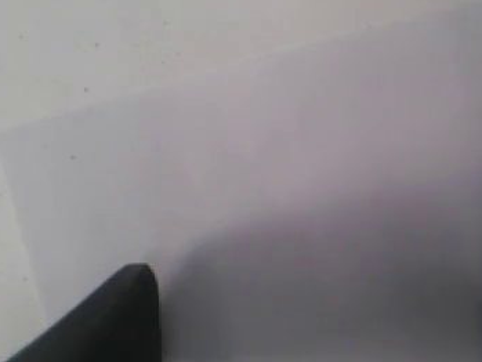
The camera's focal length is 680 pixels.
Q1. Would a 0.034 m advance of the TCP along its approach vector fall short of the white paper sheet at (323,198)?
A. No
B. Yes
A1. A.

